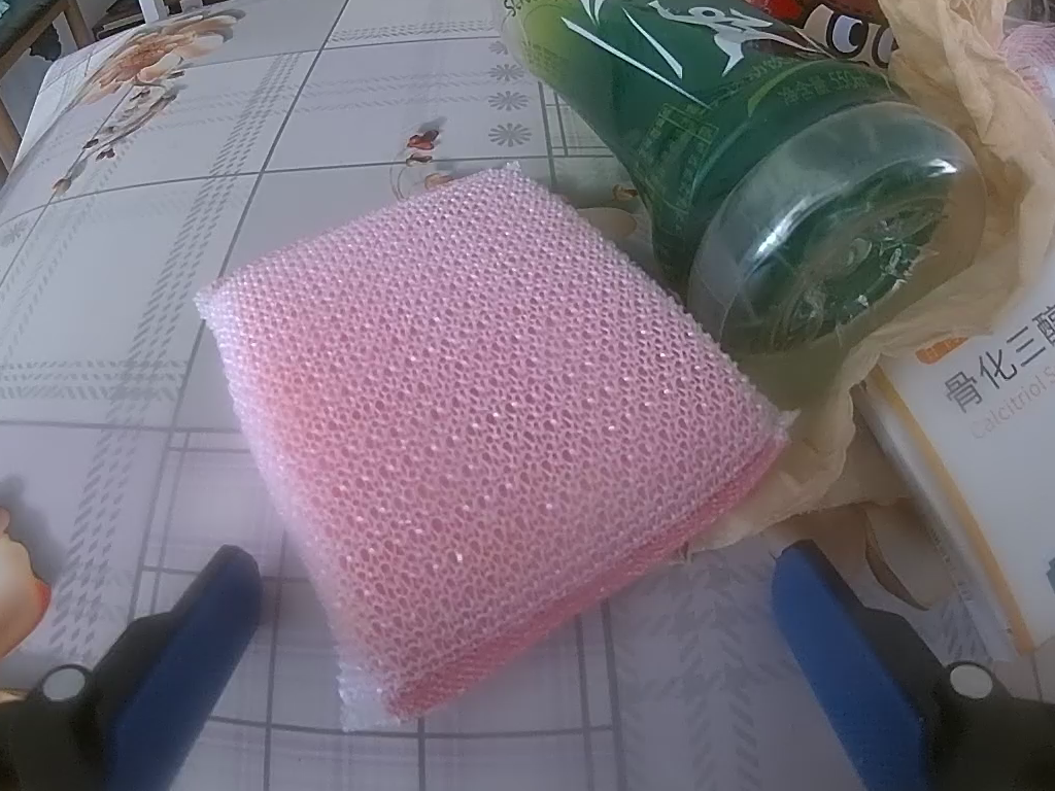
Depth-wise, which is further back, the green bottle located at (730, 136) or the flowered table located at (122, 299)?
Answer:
The flowered table lies farther out.
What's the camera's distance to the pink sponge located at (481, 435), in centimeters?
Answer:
Estimated at 11.1 cm.
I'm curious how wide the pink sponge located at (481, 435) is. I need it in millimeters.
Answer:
About 87 mm across.
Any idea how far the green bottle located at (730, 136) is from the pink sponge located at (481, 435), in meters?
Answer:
It's about 0.074 m.
